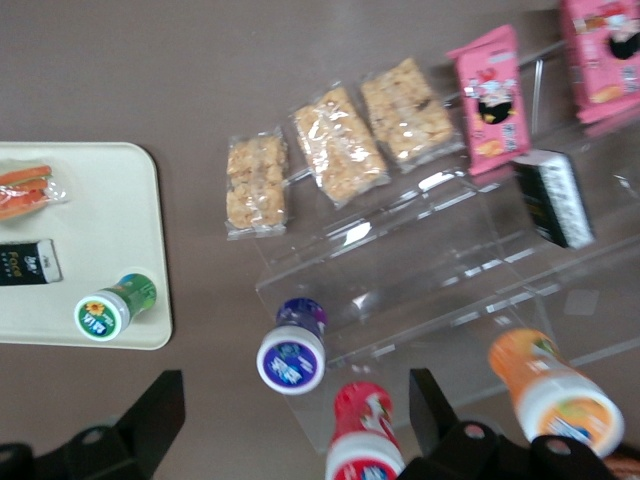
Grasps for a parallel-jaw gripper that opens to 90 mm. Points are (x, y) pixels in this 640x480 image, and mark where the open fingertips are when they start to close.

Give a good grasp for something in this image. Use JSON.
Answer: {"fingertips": [[93, 281], [134, 332]]}

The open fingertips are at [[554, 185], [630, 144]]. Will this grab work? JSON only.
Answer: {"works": false, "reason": "finger_hits_object"}

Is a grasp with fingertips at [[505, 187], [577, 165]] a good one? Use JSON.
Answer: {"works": true}

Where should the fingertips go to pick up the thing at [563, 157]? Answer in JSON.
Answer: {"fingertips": [[512, 213], [581, 169]]}

